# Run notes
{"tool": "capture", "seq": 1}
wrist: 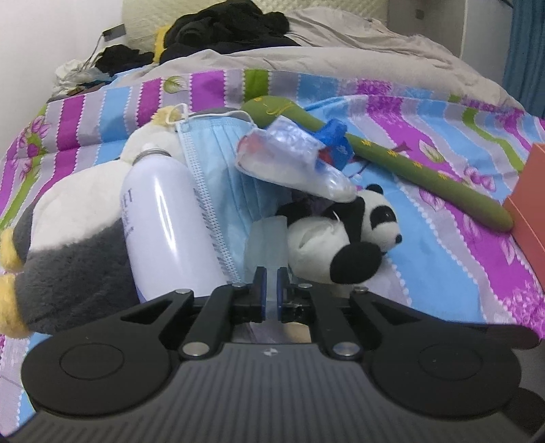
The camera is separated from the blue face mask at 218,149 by 0.211 metres.
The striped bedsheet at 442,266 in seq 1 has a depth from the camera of 0.207 metres.
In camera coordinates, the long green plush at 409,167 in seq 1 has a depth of 0.296 metres.
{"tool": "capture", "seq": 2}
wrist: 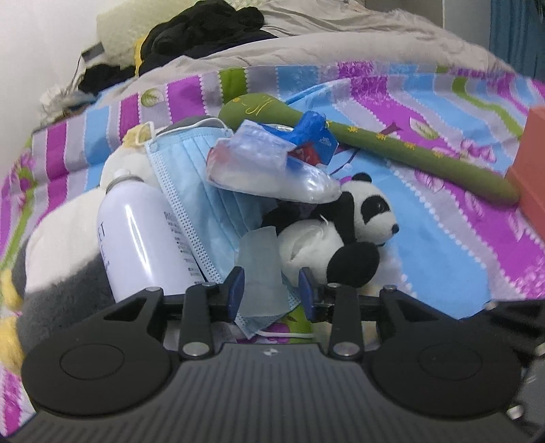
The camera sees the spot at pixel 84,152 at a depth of 0.413 metres.
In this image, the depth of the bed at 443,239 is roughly 0.204 metres.
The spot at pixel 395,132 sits 0.320 metres from the camera.
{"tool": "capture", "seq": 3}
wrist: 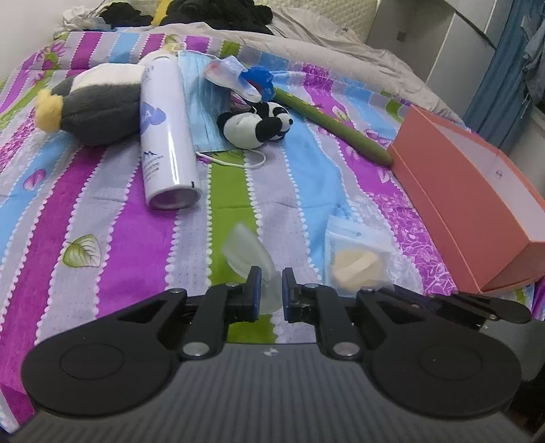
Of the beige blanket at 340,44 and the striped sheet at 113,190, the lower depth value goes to the striped sheet.
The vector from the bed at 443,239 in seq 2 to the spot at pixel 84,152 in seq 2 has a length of 0.610 metres.
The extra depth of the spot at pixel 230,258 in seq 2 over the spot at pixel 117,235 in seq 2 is 0.058 metres.
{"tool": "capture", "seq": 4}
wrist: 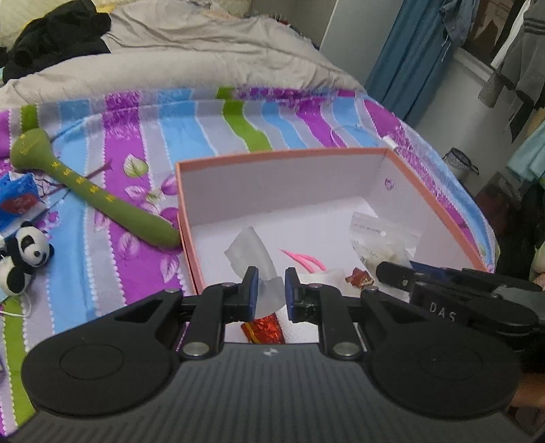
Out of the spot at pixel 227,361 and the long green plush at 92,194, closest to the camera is the spot at pixel 227,361.
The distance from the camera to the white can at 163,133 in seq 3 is 0.246 metres.
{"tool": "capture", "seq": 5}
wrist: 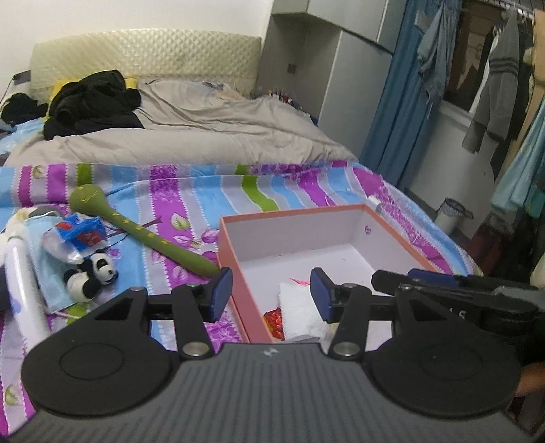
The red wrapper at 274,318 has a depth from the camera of 0.395 metres.
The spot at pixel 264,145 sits 0.925 metres from the camera.
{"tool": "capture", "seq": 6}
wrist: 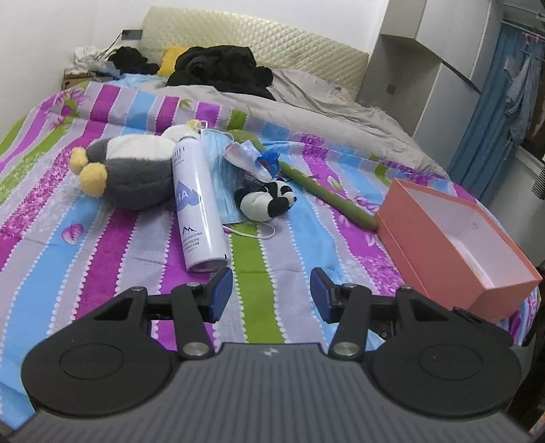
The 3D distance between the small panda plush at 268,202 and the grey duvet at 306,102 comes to 0.857 metres.
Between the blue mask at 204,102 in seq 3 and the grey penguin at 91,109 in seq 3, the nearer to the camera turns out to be the grey penguin.
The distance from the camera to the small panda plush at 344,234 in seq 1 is 0.187 metres.
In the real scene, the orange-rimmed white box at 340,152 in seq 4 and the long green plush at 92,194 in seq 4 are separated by 0.382 metres, point to point.
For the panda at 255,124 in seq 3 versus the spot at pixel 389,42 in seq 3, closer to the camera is the panda at 255,124 in seq 3.
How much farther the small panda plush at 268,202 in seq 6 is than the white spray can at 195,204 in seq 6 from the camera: 0.090 metres.
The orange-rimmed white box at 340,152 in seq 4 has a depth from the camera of 0.358 metres.
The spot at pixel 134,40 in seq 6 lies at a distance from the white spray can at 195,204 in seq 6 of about 2.080 metres.
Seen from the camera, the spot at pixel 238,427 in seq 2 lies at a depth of 0.034 metres.
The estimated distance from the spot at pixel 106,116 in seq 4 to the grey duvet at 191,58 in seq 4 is 0.259 metres.
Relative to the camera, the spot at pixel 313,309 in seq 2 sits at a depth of 0.096 metres.
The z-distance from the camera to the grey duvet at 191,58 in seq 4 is 0.527 metres.
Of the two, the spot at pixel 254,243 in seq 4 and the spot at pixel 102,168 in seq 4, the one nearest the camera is the spot at pixel 254,243 in seq 4.
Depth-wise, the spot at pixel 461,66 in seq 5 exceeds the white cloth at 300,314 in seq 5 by 1.400 metres.
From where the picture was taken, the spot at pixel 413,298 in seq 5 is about 0.082 metres away.
